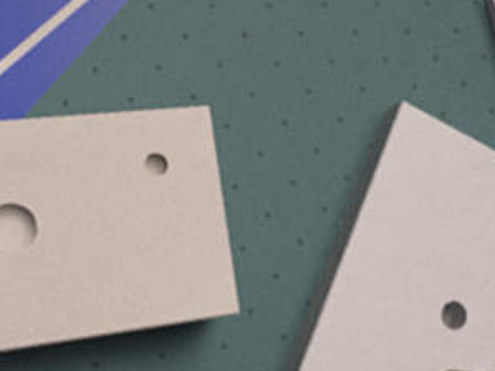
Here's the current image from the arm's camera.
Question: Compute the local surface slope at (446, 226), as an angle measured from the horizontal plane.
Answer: roughly 0 deg

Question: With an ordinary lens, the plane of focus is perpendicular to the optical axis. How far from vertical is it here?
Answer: roughly 70 deg

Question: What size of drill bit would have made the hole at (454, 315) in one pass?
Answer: roughly 0.8 centimetres

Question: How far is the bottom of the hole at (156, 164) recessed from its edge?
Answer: roughly 0.4 centimetres

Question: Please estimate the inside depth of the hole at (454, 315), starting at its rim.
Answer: roughly 0.7 centimetres

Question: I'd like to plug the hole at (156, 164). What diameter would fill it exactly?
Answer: roughly 0.6 centimetres

